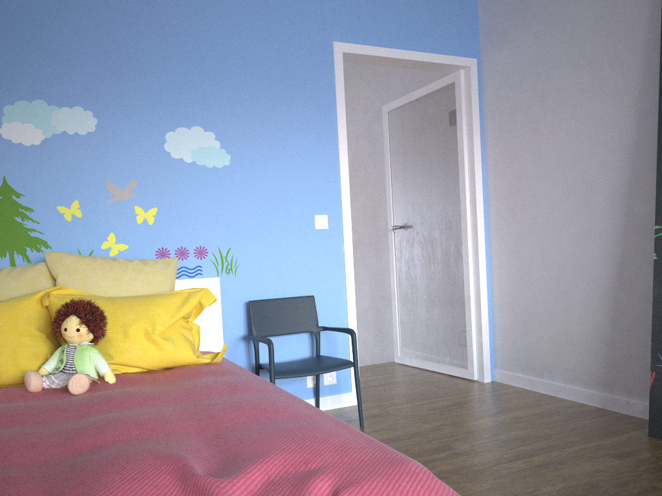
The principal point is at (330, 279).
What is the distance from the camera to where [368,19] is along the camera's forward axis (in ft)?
11.2

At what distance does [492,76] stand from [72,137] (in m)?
2.53

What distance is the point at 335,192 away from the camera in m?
3.33

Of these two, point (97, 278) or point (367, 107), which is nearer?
point (97, 278)

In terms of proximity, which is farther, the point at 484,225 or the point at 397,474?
the point at 484,225

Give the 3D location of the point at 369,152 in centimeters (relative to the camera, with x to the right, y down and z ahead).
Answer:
(35, -116, 519)

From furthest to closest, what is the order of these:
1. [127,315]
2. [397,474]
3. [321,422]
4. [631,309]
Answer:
[631,309], [127,315], [321,422], [397,474]

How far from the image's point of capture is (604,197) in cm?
296

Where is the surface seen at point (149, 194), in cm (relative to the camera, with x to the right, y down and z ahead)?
(-92, -43, 290)

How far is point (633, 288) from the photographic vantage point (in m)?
2.84

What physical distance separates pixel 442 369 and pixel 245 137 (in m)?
2.16

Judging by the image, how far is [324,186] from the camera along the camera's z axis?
3.31m

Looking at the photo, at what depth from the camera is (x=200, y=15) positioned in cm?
300

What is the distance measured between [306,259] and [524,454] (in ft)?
5.04

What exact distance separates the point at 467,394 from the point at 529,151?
1514 millimetres

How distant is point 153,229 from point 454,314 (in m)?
2.13

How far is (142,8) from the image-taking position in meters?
2.88

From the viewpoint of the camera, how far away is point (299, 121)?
127 inches

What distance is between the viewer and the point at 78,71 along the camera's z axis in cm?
276

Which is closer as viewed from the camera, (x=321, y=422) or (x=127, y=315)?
(x=321, y=422)

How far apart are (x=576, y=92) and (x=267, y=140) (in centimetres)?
169

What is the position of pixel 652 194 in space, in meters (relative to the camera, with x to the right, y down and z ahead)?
(1.53, -0.41, 2.72)

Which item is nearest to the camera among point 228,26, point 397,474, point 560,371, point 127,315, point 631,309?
point 397,474
